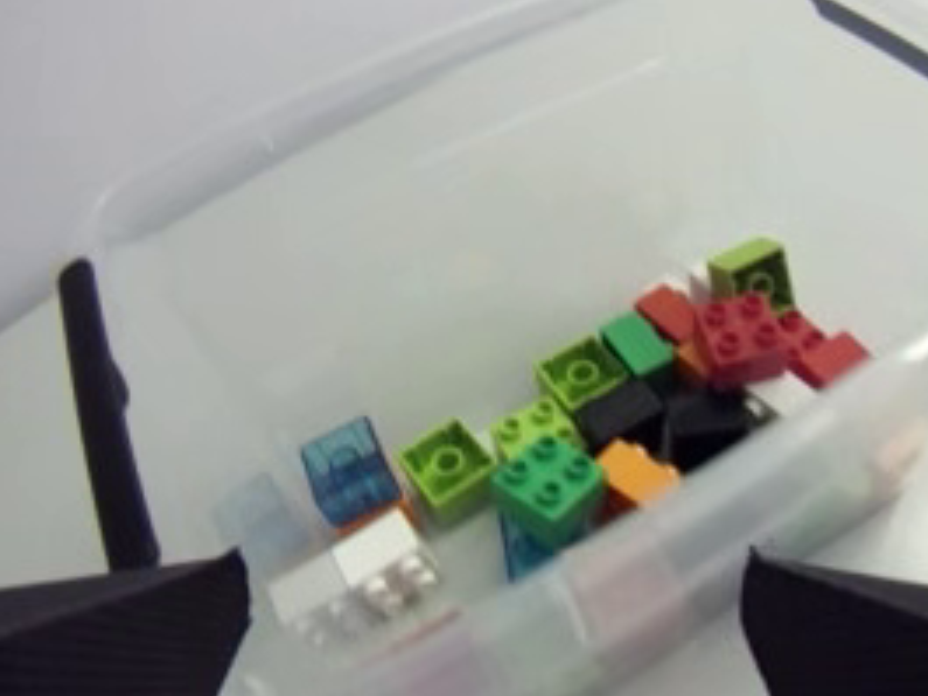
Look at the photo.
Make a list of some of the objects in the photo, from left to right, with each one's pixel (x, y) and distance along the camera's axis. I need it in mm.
blue toy brick: [348, 473], 307 mm
green toy brick: [449, 470], 332 mm
green toy brick: [541, 421], 333 mm
green toy brick: [551, 491], 293 mm
green toy brick: [576, 375], 349 mm
green toy brick: [632, 337], 339 mm
black toy brick: [632, 410], 317 mm
red toy brick: [663, 306], 347 mm
black toy brick: [702, 424], 304 mm
red toy brick: [740, 341], 311 mm
lime green toy brick: [751, 267], 333 mm
white toy brick: [786, 393], 307 mm
red toy brick: [824, 361], 313 mm

